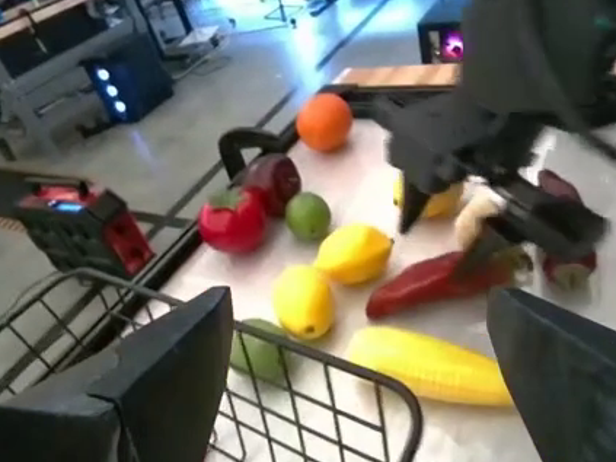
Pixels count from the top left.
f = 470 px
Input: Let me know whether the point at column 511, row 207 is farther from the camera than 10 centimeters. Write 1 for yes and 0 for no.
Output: 1
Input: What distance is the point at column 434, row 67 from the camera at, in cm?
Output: The camera is 75.7 centimeters from the point at column 434, row 67.
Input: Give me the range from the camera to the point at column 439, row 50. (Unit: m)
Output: It's about 2.145 meters away.
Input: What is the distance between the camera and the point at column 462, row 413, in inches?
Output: Close to 12.5 inches.
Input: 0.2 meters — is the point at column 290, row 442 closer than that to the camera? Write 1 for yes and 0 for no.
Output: 0
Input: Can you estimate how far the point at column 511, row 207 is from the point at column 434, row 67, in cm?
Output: About 53.4 centimeters, straight-line.
